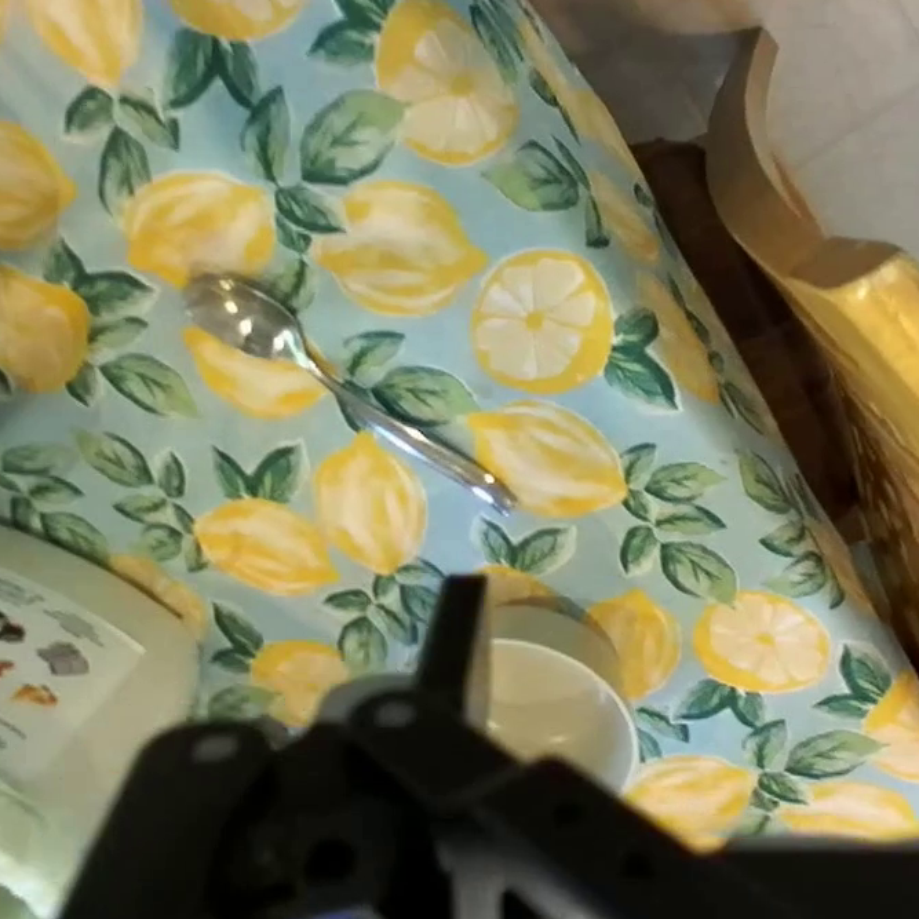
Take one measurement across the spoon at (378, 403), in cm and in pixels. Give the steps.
Physical size: about 20.6 cm
Opposite edges: (190, 280), (510, 490)
Size in the image = sqrt((510 - 190)^2 + (490 - 280)^2) = 383 px
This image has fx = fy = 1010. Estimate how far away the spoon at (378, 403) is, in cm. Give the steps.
Distance from the camera = focal length * physical size / size in the image = 1010 * 20.6 / 383 = 54.3 cm
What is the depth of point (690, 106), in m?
1.183
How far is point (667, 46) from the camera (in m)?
1.155
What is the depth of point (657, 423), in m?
0.539
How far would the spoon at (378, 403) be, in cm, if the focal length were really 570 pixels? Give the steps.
Distance from the camera = focal length * physical size / size in the image = 570 * 20.6 / 383 = 30.7 cm
